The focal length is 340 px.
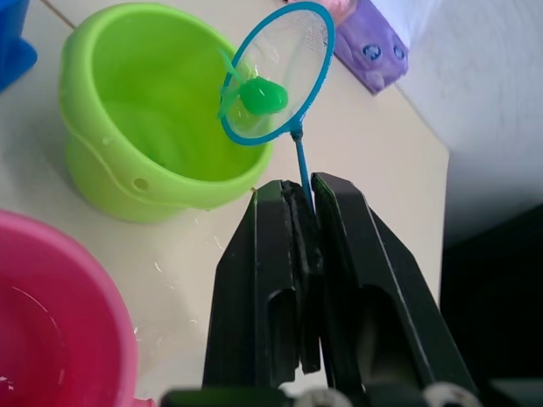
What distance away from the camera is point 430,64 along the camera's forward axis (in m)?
0.537

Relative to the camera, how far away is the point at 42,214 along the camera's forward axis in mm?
180

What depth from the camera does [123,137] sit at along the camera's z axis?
0.141 m

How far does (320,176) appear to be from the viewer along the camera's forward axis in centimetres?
8.1

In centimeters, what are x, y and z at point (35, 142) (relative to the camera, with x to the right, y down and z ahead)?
(-13.2, -3.4, 19.0)

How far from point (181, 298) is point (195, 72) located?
137mm

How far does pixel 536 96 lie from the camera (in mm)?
527

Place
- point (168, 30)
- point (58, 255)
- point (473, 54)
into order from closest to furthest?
point (58, 255)
point (168, 30)
point (473, 54)

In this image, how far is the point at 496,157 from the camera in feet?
2.011

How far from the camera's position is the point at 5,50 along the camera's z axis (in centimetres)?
18.1

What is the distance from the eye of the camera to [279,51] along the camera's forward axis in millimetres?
177

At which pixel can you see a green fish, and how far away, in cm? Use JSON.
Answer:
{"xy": [263, 94], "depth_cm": 17.3}

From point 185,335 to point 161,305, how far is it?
0.023 meters

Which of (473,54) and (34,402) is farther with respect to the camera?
(473,54)

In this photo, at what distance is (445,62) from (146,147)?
1.649 ft

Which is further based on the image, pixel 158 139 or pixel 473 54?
pixel 473 54

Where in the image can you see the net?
(279, 78)

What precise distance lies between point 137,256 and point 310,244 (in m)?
0.160

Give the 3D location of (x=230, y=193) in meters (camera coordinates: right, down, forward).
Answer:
(-0.020, -0.005, 0.170)
